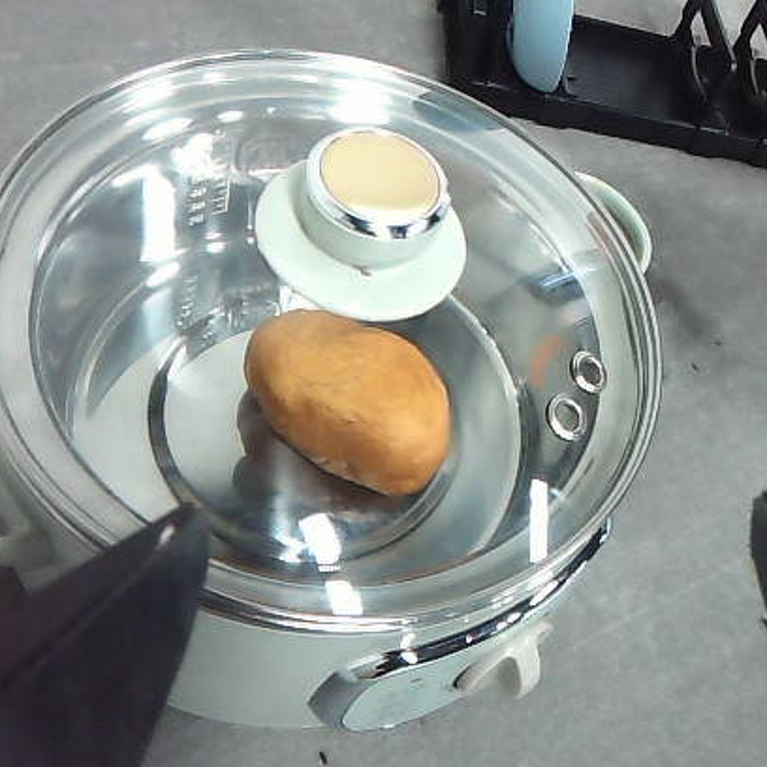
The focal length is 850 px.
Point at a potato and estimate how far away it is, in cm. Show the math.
Pixel: (344, 390)
Edge pixels: (247, 357), (448, 437)
Span in the image = √((448 − 247)² + (437 − 357)²) = 216 px
True span ≈ 8.7 cm
Distance = focal length × true span / span in the image = 850 × 8.7 / 216 = 34.2 cm
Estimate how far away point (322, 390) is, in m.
0.327
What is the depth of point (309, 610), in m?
0.243
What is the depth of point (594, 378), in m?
0.341
